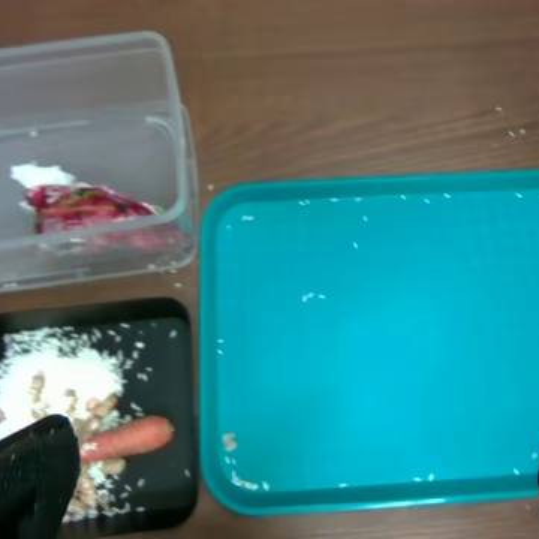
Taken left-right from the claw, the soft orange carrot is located 0.140m left.
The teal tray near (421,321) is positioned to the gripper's right.
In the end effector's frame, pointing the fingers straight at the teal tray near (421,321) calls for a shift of 0.104m right and 0.174m down.
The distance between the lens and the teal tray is 0.462m.
